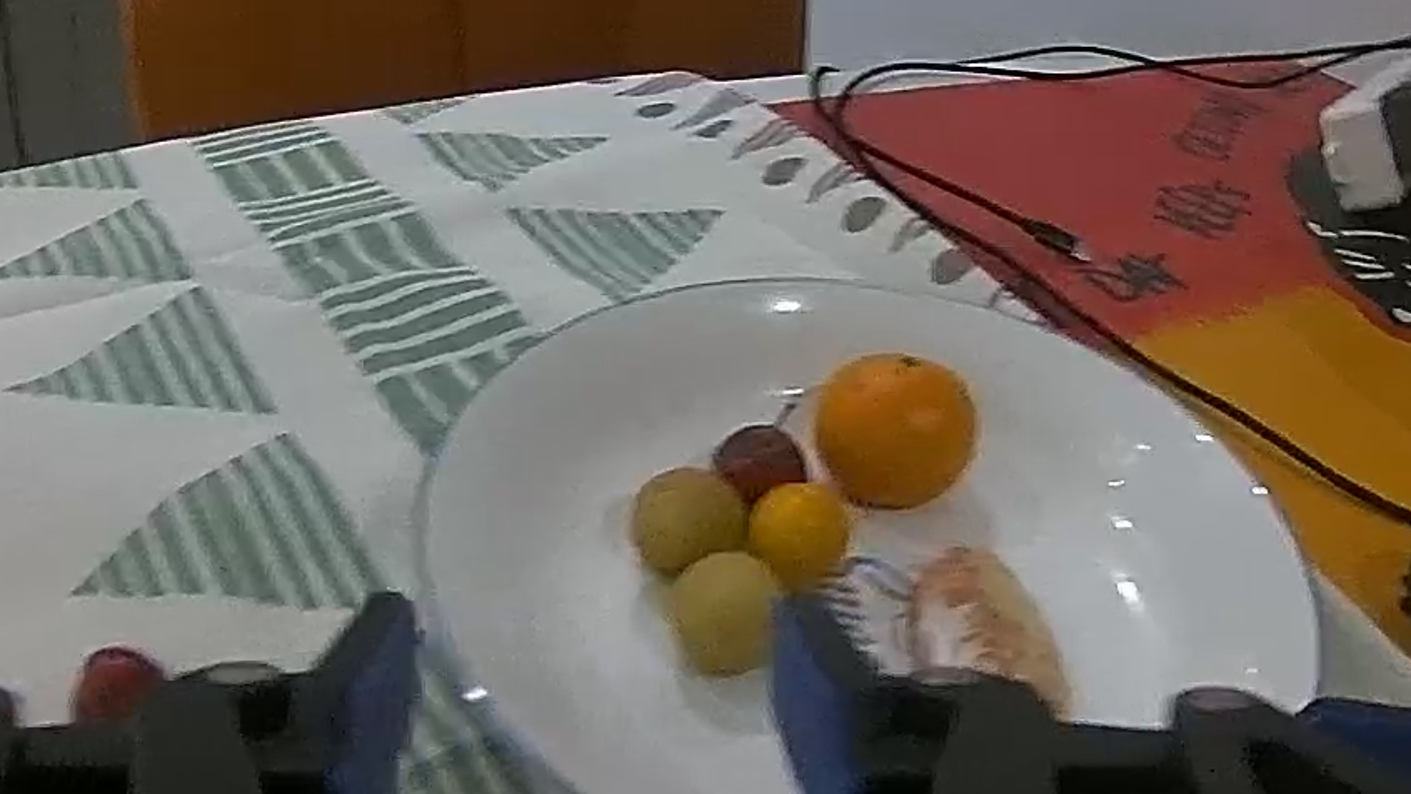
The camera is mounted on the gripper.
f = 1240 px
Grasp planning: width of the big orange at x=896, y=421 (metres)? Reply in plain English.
It's about 0.042 m across.

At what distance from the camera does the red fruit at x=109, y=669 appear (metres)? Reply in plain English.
0.235 m from the camera.

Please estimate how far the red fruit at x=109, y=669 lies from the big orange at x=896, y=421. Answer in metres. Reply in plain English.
Best guess: 0.195 m.

